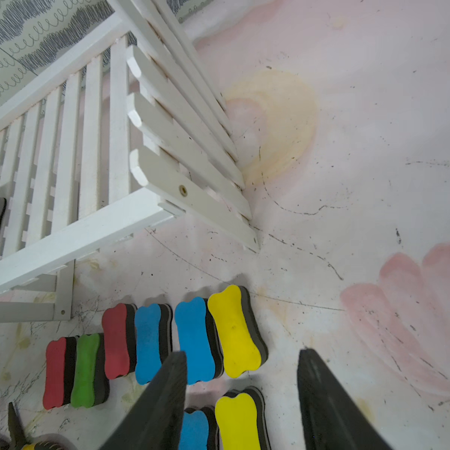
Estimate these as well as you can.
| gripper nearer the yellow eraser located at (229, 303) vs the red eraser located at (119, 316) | The yellow eraser |
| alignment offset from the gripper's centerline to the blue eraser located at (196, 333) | Left: 43 millimeters / down: 114 millimeters |
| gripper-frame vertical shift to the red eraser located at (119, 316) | Down: 136 millimeters |
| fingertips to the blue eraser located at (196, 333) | 165 millimeters |
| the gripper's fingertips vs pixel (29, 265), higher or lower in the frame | Lower |
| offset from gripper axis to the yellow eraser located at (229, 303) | Left: 11 millimeters / down: 85 millimeters |
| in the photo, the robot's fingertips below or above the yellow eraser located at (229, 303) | Below |
